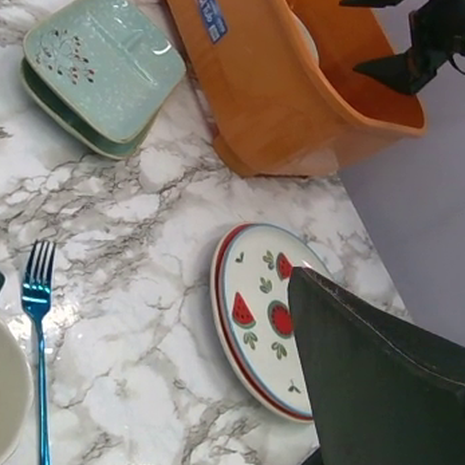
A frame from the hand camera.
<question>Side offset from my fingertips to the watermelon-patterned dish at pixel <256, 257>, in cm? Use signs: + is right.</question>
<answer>10.8</answer>
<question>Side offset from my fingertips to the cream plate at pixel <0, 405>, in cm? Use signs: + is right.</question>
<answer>-7.4</answer>
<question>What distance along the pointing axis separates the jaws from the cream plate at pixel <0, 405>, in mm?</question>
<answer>11</answer>
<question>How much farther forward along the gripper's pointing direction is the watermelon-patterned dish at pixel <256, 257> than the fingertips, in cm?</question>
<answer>24.8</answer>
